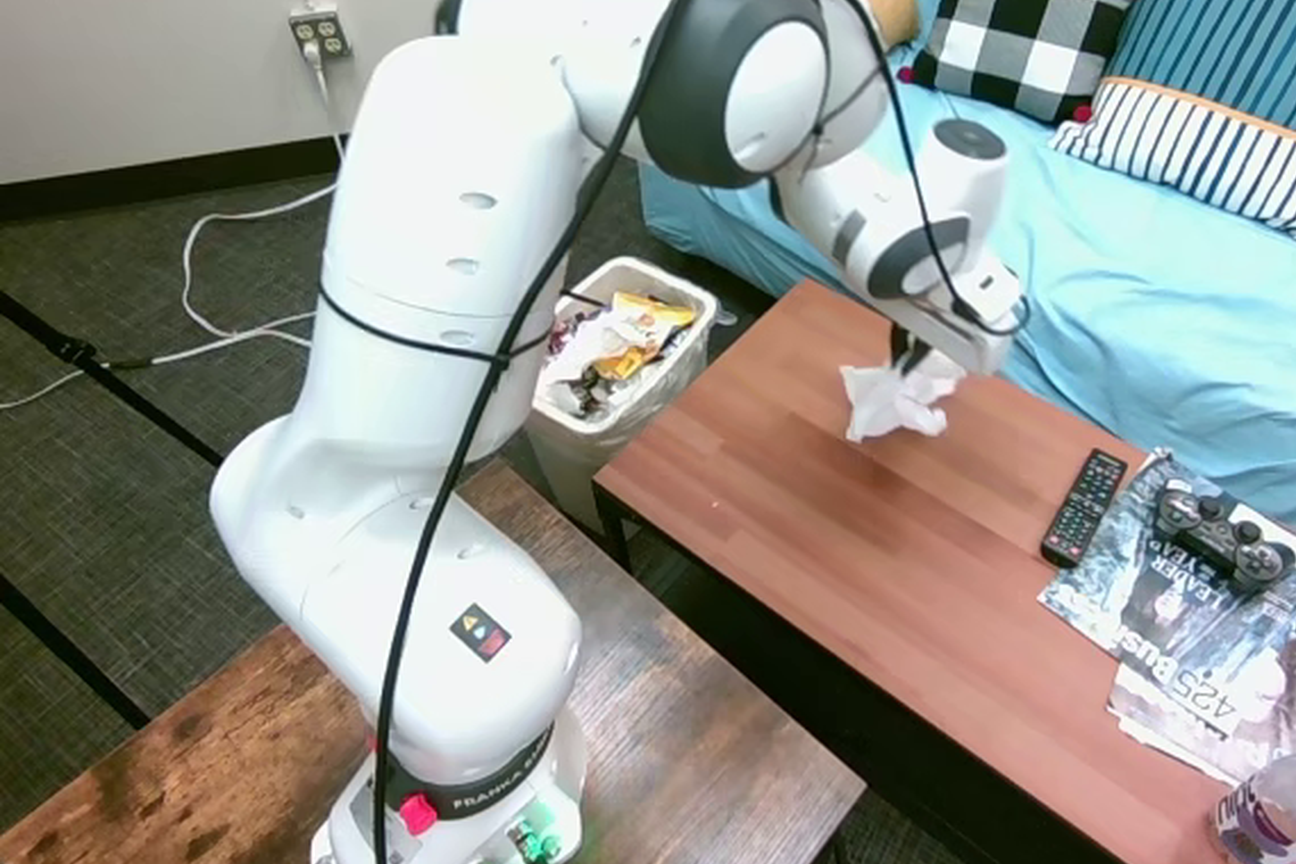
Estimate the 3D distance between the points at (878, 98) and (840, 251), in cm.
23.8
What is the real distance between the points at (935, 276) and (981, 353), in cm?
14.6
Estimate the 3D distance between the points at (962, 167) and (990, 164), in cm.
2.6
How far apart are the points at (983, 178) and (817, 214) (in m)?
0.15
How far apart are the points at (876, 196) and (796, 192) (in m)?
0.07
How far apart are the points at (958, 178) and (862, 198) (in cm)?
8.3
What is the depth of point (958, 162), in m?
0.76
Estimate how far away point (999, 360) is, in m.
0.90
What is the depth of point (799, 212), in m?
0.81
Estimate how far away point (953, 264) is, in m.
0.79
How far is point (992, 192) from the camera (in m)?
0.79
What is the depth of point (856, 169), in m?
0.79
